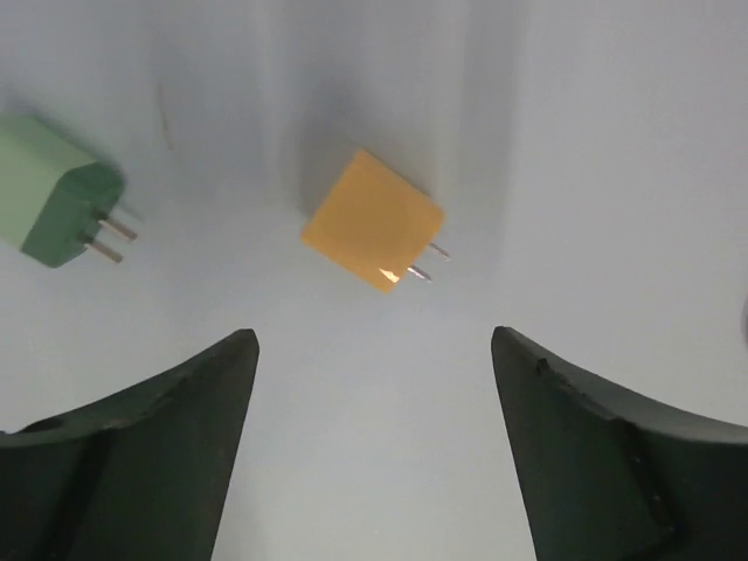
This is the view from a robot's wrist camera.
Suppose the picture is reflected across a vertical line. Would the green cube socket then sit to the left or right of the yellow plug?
right
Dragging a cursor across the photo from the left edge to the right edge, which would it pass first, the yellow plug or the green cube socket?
the green cube socket
